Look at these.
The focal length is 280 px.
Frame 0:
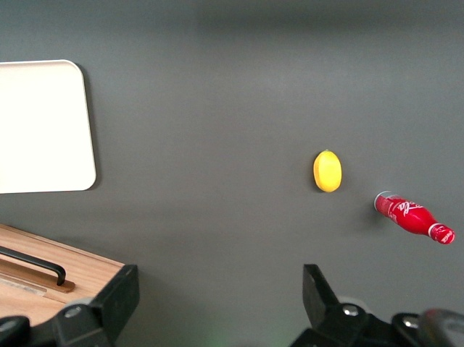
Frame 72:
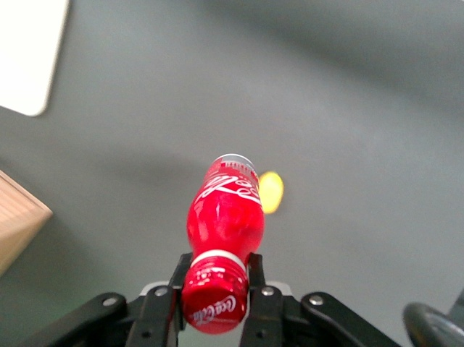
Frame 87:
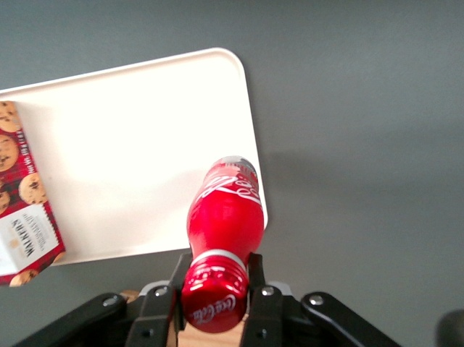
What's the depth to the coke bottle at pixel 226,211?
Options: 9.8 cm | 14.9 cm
14.9 cm
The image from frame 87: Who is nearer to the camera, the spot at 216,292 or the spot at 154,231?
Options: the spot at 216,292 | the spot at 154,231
the spot at 216,292
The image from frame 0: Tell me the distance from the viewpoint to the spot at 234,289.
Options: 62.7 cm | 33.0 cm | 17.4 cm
62.7 cm
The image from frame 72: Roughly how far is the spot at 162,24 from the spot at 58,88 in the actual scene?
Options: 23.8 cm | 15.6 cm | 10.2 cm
23.8 cm
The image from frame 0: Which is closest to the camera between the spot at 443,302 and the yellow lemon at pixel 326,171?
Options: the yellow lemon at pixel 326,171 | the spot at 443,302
the yellow lemon at pixel 326,171
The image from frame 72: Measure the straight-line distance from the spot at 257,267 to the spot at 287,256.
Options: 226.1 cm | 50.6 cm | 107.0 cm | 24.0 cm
50.6 cm
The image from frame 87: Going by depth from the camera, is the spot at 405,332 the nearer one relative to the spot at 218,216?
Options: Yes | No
No
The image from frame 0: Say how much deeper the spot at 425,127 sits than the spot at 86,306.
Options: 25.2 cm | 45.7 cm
45.7 cm
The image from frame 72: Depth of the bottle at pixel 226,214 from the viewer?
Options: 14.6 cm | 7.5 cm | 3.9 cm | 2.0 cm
14.6 cm
